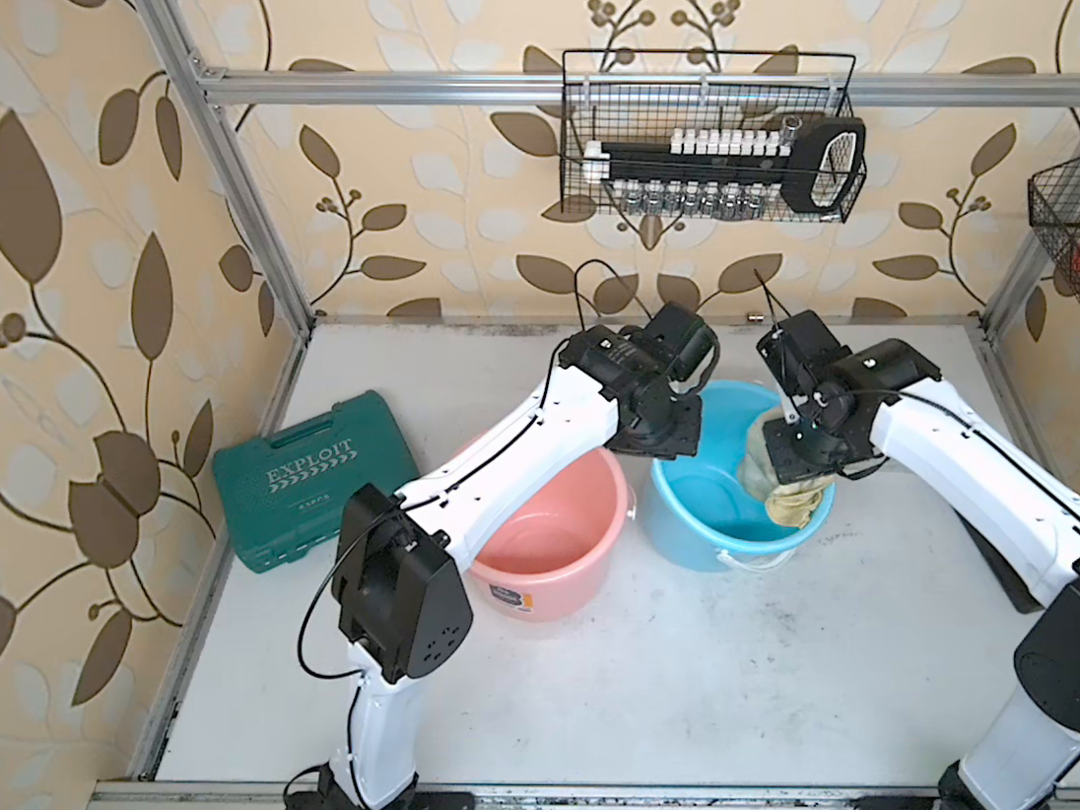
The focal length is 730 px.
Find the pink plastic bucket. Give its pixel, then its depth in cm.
(550, 564), 76.2 cm
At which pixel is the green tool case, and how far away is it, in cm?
(283, 494), 96.1 cm
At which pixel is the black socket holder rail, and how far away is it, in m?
(820, 161), 0.850 m
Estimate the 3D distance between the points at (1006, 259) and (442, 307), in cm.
93.4
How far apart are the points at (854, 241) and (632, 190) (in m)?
0.452
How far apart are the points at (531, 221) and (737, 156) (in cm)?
37.2
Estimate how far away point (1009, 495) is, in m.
0.502
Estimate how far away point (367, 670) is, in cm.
54.9
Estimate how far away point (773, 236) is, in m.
1.135
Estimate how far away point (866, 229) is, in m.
1.124
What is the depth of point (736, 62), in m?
0.924
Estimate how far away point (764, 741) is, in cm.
81.7
